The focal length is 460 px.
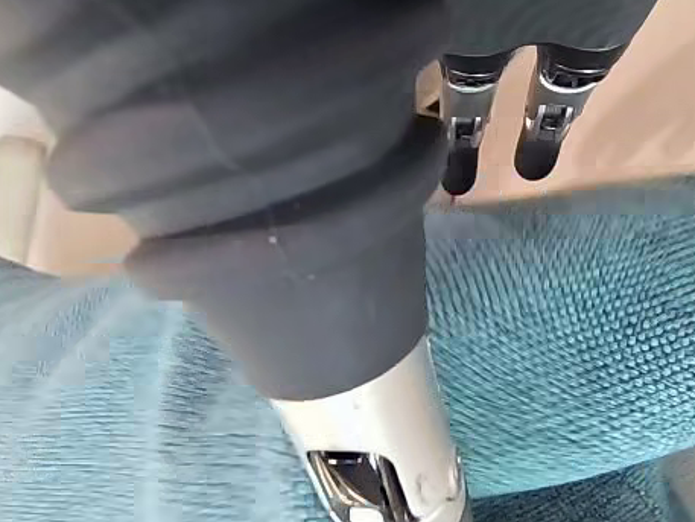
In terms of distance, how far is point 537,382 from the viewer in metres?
0.082

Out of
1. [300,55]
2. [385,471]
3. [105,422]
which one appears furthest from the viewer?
[105,422]

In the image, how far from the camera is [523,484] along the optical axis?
3.41 inches

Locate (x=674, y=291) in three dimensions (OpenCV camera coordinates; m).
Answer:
(0.058, 0.005, 0.077)

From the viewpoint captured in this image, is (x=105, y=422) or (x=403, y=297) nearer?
(x=403, y=297)

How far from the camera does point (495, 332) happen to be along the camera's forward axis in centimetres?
8.4

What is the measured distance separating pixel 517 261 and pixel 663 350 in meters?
0.030

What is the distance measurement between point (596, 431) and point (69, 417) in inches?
4.79

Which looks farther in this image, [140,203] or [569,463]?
[569,463]

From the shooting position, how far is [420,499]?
0.215 feet

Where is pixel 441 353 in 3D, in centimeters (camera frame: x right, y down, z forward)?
(1.8, 1.8, 8.5)

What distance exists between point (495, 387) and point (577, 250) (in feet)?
0.098

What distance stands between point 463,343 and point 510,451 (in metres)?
0.022

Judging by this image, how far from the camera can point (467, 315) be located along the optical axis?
0.085 m

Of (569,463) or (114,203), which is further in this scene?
(569,463)

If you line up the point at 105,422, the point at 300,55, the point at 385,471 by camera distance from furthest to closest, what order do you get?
1. the point at 105,422
2. the point at 385,471
3. the point at 300,55

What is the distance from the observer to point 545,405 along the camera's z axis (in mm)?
81

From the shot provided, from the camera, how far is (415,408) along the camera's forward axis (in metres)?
0.062

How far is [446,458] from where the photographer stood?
6.8 cm

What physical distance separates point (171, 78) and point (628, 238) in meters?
0.077

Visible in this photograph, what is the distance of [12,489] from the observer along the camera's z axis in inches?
4.67

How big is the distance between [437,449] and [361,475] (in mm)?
12

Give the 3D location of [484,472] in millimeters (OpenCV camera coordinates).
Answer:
(27, 41, 85)
